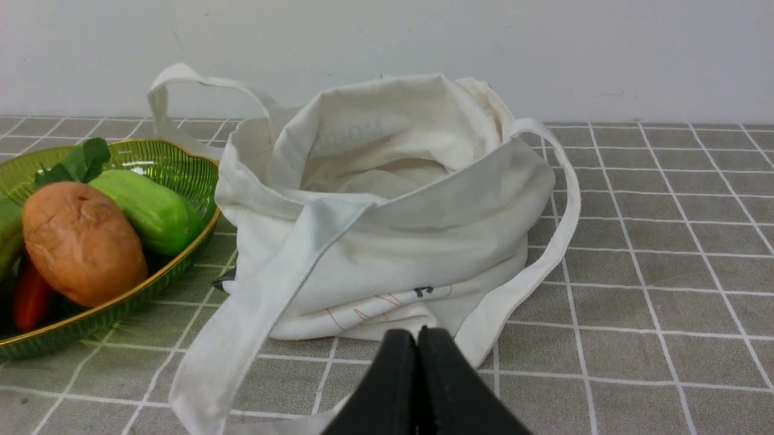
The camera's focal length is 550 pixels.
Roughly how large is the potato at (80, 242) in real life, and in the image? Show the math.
True size ≈ 8.2 cm
Edges: (44, 186), (116, 297)
Size in the image = sqrt((116 - 44)^2 + (297 - 186)^2) = 132 px
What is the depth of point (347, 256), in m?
0.295
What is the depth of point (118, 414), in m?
0.293
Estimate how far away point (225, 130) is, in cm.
57.3
